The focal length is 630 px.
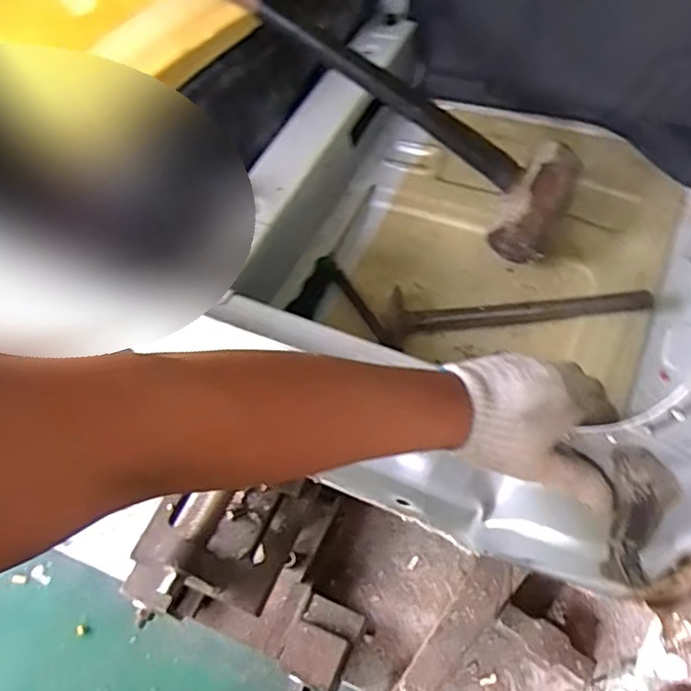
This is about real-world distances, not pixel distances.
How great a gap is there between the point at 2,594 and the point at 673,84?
65.99 inches

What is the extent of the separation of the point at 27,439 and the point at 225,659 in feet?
4.25

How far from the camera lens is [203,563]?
0.69 meters

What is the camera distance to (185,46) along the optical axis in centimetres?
70.7

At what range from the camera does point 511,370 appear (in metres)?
0.48

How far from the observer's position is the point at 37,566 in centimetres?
151.7

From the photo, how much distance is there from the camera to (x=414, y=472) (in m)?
0.55

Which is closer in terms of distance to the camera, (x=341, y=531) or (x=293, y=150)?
(x=293, y=150)

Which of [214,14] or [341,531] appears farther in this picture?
[341,531]

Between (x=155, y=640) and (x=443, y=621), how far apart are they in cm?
85.0

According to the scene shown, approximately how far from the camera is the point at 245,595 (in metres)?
0.70

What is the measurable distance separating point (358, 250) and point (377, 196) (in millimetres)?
89

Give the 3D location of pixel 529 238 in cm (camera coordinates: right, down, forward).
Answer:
(21.3, -12.2, 71.7)

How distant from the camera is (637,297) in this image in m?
0.70

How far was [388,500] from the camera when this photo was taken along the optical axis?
23.49 inches

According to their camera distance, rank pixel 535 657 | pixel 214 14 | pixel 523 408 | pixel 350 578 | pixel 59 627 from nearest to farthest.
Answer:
1. pixel 523 408
2. pixel 214 14
3. pixel 535 657
4. pixel 350 578
5. pixel 59 627

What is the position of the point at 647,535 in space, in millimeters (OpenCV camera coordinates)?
(200, 126, 398)

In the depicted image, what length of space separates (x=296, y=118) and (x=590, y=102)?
1.342ft

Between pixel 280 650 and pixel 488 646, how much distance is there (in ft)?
0.94

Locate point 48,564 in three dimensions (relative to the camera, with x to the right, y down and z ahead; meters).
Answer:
(-0.701, 0.520, 1.516)

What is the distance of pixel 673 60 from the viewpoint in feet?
2.61

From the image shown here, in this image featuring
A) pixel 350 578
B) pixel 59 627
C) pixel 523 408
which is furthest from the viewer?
pixel 59 627

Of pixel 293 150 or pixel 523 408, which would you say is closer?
pixel 523 408
